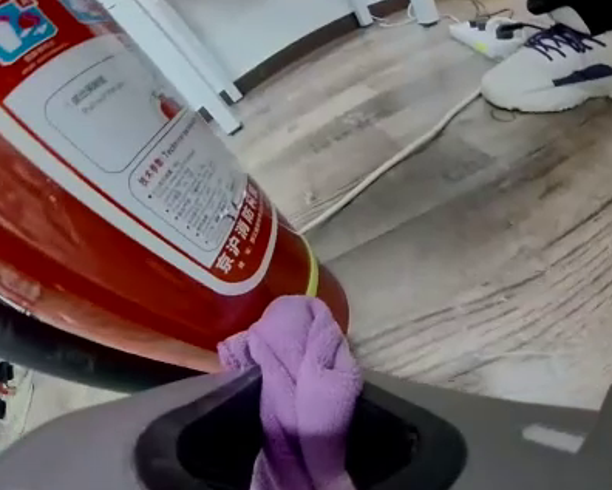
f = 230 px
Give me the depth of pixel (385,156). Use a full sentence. Pixel (385,156) appears at a camera distance of 10.6 in.
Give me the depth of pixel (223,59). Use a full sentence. Pixel (223,59) appears at a camera distance of 34.8 in.
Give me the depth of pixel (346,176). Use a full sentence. Pixel (346,176) appears at a camera distance of 10.9 in.
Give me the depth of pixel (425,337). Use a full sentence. Pixel (425,337) appears at a camera distance of 5.7 in.
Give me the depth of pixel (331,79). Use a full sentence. Pixel (331,79) appears at a camera distance of 21.0 in.
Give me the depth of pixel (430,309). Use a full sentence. Pixel (430,309) appears at a camera distance of 6.0 in.
